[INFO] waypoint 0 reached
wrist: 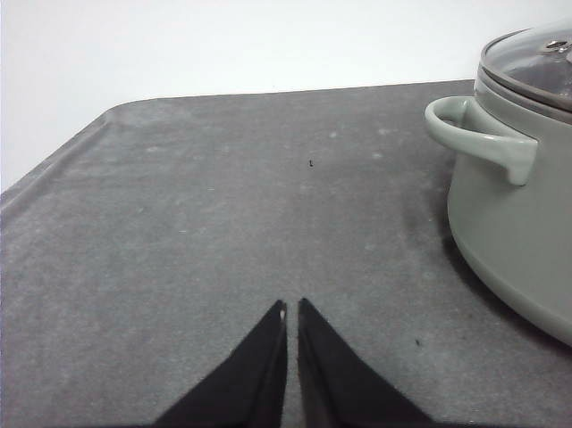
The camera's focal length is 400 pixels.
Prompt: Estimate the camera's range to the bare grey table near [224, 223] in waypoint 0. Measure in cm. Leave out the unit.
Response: 38.3

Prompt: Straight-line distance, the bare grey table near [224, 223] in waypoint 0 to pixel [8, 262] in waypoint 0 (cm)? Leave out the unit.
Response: 18.6

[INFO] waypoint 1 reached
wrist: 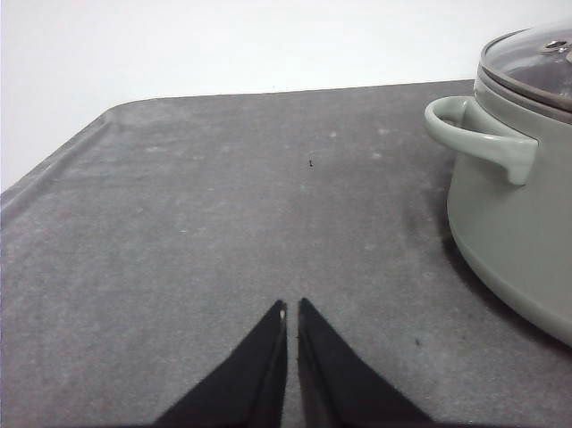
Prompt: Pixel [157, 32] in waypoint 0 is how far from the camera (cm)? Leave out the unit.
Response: 68.3

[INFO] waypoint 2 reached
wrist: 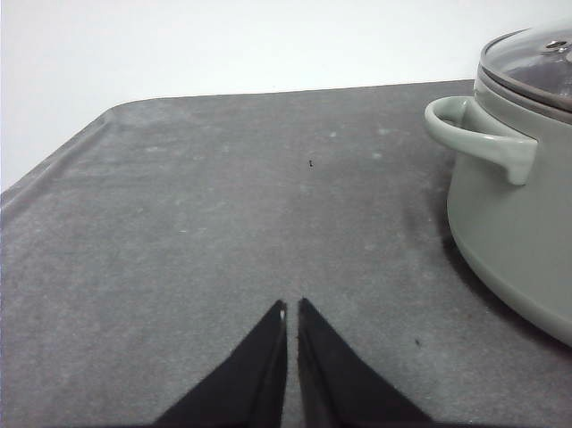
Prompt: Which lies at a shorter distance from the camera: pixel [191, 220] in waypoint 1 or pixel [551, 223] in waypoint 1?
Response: pixel [551, 223] in waypoint 1

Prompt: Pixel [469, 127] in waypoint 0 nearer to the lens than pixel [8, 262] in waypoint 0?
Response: yep

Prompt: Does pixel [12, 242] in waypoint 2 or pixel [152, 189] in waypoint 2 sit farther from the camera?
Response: pixel [152, 189] in waypoint 2

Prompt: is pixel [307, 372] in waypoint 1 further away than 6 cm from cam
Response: yep

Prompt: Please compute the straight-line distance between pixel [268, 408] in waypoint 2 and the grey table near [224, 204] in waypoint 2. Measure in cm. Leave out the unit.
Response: 33.8

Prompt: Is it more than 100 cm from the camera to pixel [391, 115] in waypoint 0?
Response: nope

